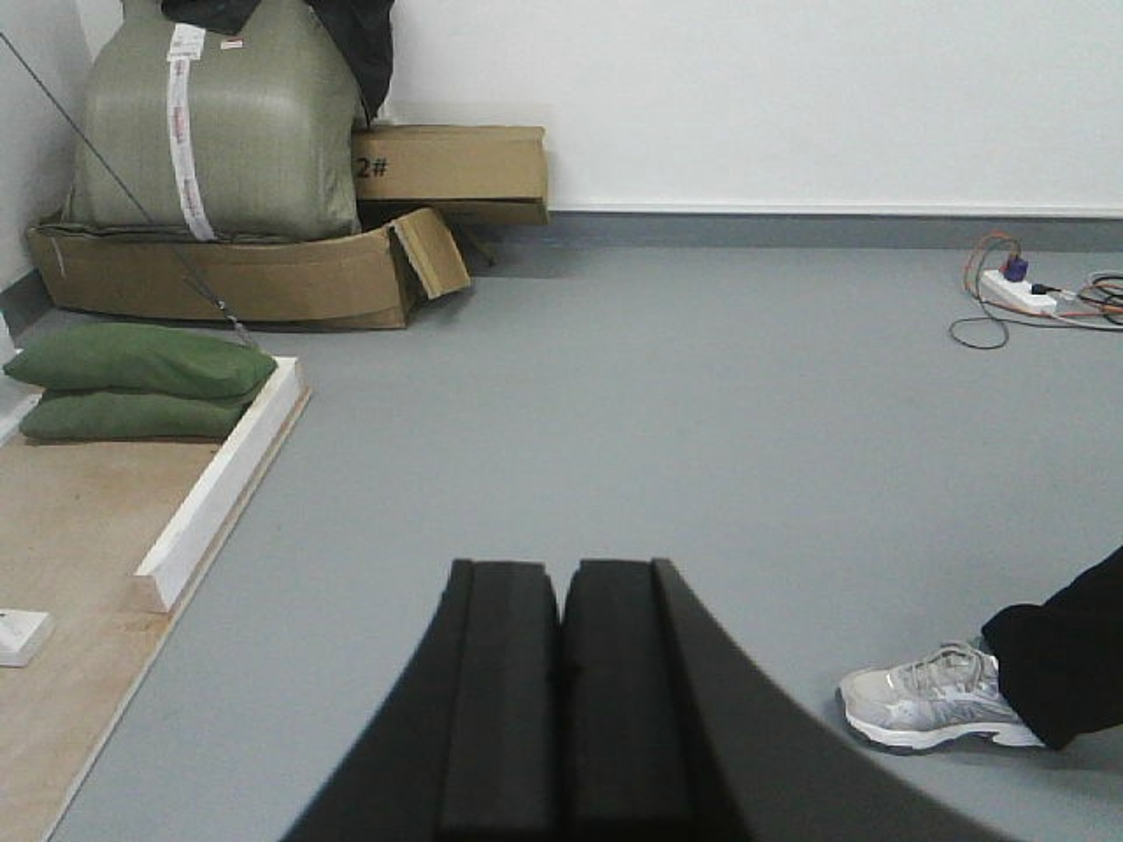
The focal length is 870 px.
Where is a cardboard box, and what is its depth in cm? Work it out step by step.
Position in the image: (481, 174)
Edge pixels: (450, 219), (451, 126)
Size in the image = √((451 − 450)² + (219 − 126)²) = 93 px
Physical size ≈ 24.9 cm
Distance from the camera = focal length × physical size ÷ size in the image = 870 × 24.9 ÷ 93 = 232.9 cm
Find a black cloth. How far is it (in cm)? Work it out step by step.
Position in the image: (1058, 649)
Edge pixels: (1053, 597), (1105, 728)
Size in the image = √((1105 − 1053)² + (728 − 597)²) = 141 px
Physical size ≈ 16.7 cm
Distance from the camera = focal length × physical size ÷ size in the image = 870 × 16.7 ÷ 141 = 103.0 cm
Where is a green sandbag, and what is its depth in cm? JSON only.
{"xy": [274, 100], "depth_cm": 192.5}
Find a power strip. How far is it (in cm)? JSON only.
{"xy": [1011, 293], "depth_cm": 220.2}
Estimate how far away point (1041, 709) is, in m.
1.06
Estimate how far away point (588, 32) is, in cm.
225.1
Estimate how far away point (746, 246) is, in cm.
253.5
